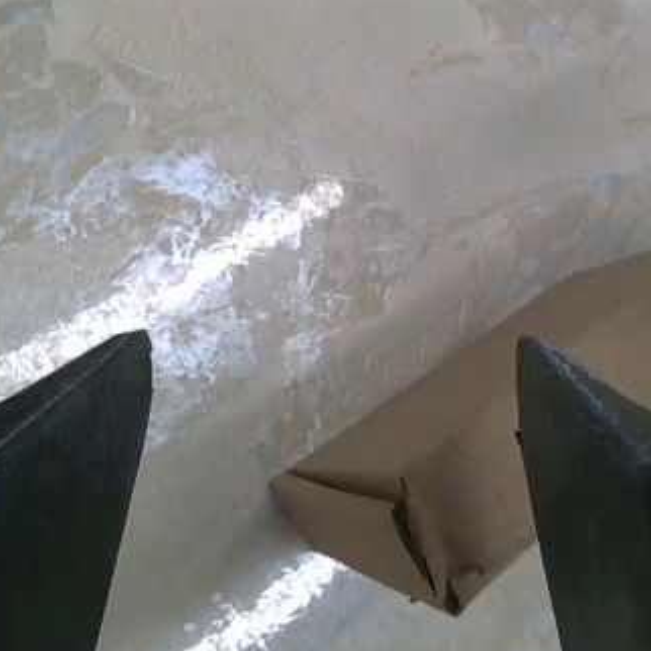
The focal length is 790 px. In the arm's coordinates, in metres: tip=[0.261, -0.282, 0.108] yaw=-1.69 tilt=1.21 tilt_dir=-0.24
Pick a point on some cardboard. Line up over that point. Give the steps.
Cardboard: pixel (413, 496)
Spot straight below the gripper: (238, 412)
Error right in the picture ≈ 0.020 m
Error up in the picture ≈ -0.025 m
Picture right, in the arm's axes = (cos(yaw), sin(yaw)) = (cos(-1.69), sin(-1.69)) = (-0.119, -0.993)
Picture up, in the arm's axes = (-sin(yaw), cos(yaw)) = (0.993, -0.119)
Move = error right · picture right + error up · picture up = 0.020 · (-0.119, -0.993) + (-0.025) · (0.993, -0.119) = (-0.027, -0.017) m
Target = tip + move = (0.261, -0.282) + (-0.027, -0.017) = (0.234, -0.299) m
Distance to move = √((-0.027)² + (-0.017)²) = 0.032 m
Lined up before the move (within 0.02 m)? 0.032 ≥ 0.02, so no
